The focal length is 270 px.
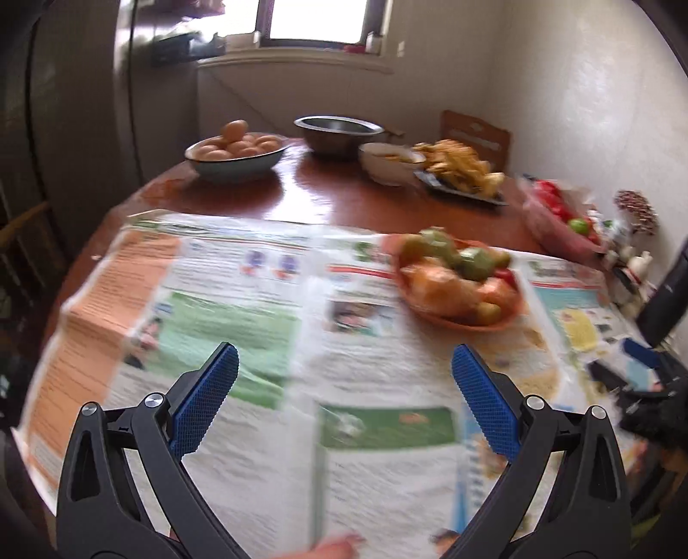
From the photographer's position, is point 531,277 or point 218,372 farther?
point 531,277

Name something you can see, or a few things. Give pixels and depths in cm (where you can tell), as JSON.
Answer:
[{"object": "steel bowl", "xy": [337, 131]}, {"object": "orange plate", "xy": [434, 317], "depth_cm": 20.8}]

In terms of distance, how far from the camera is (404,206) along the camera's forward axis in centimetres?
40.6

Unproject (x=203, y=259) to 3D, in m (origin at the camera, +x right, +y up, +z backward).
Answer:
(-0.149, 0.016, -0.252)

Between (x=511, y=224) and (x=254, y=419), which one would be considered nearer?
(x=254, y=419)

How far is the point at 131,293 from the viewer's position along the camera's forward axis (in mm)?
203

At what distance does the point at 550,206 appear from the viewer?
444 millimetres

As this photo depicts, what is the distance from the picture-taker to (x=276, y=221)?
310mm

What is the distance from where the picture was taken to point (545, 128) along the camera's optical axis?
0.80 meters

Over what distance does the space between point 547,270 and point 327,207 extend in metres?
0.36

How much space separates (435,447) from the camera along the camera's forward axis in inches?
5.91

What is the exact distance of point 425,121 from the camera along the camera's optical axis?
1172 mm

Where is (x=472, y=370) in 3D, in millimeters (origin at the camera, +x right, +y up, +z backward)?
(50, -37, -90)

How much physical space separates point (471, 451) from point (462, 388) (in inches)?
4.16

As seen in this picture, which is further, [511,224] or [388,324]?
[511,224]

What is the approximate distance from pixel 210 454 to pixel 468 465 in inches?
7.00

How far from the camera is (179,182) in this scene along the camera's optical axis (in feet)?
1.27

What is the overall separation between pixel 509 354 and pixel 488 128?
4.142 ft
